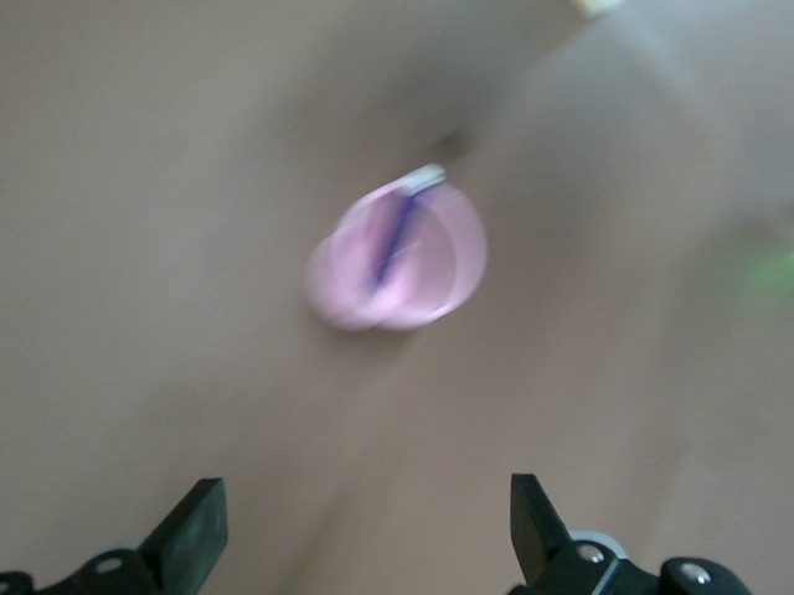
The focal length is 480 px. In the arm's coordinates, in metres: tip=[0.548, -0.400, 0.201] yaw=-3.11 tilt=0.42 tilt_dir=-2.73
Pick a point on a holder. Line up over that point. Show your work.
Holder: pixel (427, 268)
Going straight down, the gripper lands at: (281, 404)
Offset right in the picture ≈ 0.119 m
Offset up in the picture ≈ 0.106 m
Picture right, in the arm's axes = (cos(yaw), sin(yaw)) = (cos(-3.11), sin(-3.11)) = (-1.000, -0.032)
Picture up, in the arm's axes = (-sin(yaw), cos(yaw)) = (0.032, -1.000)
Move = offset right × picture right + offset up × picture up = 0.119 × (-1.000, -0.032) + 0.106 × (0.032, -1.000) = (-0.116, -0.110) m
New position = tip + move = (0.548, -0.400) + (-0.116, -0.110) = (0.432, -0.510) m
Length of the move = √((-0.116)² + (-0.110)²) = 0.160 m
Already lined up (within 0.02 m)? 0.160 ≥ 0.02, so no
